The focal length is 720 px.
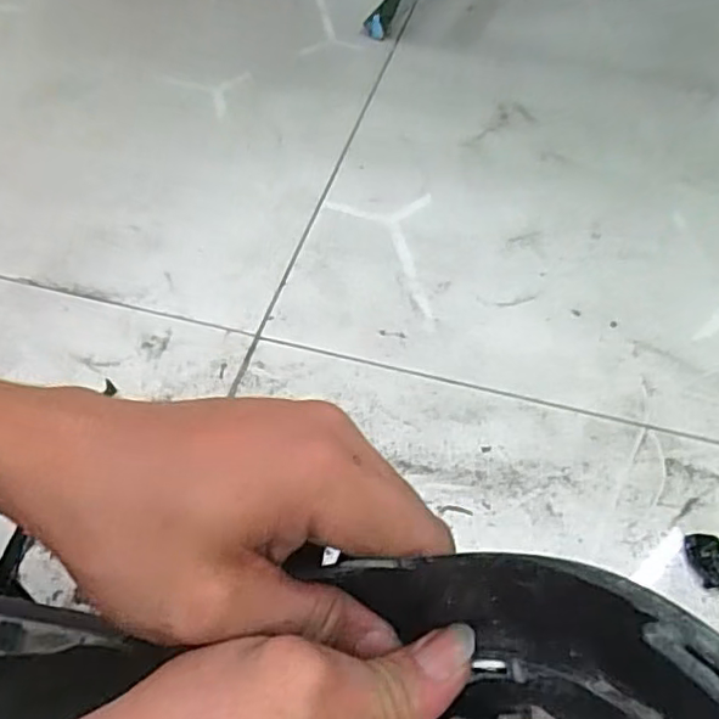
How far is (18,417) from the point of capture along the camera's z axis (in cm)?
22.2

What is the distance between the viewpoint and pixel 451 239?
612mm

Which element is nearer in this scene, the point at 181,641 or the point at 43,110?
the point at 181,641

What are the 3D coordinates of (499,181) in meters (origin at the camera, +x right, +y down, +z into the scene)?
(0.126, -0.161, 0.653)

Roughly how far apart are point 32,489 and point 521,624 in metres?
0.147

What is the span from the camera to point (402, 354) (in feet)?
1.795

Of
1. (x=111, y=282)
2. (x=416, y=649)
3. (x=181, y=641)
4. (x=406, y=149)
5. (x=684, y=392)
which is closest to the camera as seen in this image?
(x=181, y=641)

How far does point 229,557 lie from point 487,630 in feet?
0.264

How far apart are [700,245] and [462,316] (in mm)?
214

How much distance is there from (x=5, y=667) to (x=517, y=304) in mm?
418

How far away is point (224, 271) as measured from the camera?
0.596m

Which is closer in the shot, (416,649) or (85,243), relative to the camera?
(416,649)

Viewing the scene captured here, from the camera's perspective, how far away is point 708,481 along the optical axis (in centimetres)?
48.1

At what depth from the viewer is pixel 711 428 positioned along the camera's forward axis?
1.650 ft

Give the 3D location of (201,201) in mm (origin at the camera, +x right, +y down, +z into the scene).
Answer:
(-141, -141, 643)

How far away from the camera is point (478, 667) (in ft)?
0.714

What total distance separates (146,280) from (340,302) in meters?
0.162

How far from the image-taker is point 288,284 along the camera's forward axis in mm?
585

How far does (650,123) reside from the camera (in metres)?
0.686

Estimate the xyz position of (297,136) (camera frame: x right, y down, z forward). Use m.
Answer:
(-0.059, -0.214, 0.691)

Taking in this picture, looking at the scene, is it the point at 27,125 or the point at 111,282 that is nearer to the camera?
the point at 111,282

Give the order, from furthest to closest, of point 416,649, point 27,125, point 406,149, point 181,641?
1. point 27,125
2. point 406,149
3. point 416,649
4. point 181,641

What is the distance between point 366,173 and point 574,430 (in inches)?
12.15
